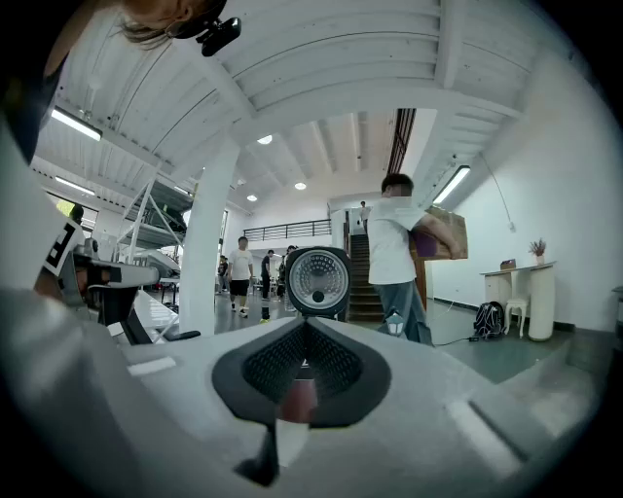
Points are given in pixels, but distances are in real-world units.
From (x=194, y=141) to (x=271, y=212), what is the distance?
18.246 ft

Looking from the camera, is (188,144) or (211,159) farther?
(188,144)

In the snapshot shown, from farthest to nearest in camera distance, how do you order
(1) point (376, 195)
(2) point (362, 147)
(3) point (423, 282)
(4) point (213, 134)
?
(1) point (376, 195)
(2) point (362, 147)
(3) point (423, 282)
(4) point (213, 134)

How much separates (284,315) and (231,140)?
3.233 metres

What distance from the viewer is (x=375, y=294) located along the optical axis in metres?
2.861

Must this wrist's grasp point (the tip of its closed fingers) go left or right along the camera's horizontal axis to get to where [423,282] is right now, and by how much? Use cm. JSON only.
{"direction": "right", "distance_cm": 192.1}

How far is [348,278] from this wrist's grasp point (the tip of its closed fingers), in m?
0.457

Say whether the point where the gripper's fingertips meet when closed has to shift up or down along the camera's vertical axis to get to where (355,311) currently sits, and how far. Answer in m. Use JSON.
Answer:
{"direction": "down", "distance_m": 1.218}

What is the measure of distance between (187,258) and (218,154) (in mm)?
1108

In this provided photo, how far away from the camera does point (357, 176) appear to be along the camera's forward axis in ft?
19.958

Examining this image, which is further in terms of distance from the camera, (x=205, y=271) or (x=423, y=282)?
(x=423, y=282)

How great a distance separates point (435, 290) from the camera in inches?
123.58

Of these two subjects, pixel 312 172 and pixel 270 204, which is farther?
pixel 270 204

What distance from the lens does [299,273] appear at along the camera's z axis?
589mm

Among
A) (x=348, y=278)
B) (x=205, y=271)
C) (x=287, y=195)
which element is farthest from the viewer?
(x=287, y=195)

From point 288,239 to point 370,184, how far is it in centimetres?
439.1

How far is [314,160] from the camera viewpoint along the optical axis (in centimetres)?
556.6

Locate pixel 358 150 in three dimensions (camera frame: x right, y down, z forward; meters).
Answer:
(1.848, -3.547, 4.819)

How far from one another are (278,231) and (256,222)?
1419mm

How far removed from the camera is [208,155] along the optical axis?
4.607 ft

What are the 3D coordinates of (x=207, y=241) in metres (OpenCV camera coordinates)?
(-0.922, -0.026, 1.181)

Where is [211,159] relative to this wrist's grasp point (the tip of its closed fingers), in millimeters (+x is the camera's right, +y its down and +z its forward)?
(-1053, -983, 1184)

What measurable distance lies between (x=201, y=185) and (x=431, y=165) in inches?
119.87

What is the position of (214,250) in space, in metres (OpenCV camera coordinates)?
(-0.883, 0.055, 1.232)

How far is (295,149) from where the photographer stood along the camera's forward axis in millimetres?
4914

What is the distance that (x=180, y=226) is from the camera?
1.120 m

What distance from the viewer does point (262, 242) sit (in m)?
6.893
